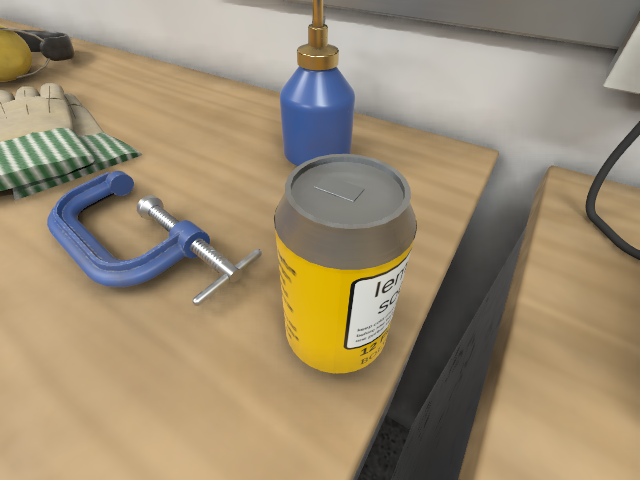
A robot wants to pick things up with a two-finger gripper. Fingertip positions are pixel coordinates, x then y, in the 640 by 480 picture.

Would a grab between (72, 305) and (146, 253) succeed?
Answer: Yes

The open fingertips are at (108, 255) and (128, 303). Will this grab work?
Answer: No

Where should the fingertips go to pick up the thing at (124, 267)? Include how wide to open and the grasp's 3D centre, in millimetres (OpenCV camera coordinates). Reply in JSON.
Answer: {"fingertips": [[75, 289], [130, 253]], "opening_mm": 45, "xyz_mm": [-166, 23, 268]}

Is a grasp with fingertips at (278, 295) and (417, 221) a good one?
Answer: Yes

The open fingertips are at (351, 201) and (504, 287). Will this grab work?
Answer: No

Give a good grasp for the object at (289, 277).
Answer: [[255, 235], [432, 250]]

